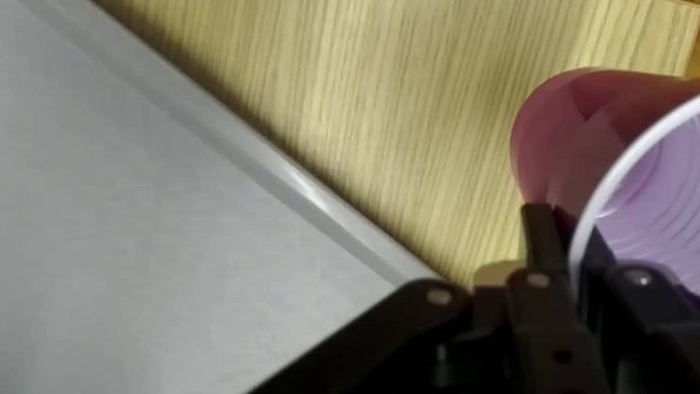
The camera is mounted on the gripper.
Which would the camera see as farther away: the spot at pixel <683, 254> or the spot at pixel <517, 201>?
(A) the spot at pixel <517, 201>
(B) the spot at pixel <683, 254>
(A)

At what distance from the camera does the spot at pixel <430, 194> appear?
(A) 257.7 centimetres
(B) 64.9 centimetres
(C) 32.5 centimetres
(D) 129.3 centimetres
(C)

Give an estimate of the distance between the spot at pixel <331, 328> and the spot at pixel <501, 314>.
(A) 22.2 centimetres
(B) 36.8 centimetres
(A)

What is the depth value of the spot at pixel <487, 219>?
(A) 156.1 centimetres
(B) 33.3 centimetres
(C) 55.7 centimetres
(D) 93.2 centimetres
(B)

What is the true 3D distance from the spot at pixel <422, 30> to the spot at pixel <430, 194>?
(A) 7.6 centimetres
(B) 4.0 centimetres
(A)

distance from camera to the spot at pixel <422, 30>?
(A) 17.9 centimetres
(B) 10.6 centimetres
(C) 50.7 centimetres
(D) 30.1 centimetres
(D)

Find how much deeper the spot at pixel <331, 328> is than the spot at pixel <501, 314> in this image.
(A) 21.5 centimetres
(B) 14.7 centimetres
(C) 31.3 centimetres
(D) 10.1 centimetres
(A)

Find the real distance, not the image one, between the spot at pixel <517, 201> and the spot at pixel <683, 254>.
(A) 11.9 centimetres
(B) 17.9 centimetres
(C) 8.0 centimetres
(A)

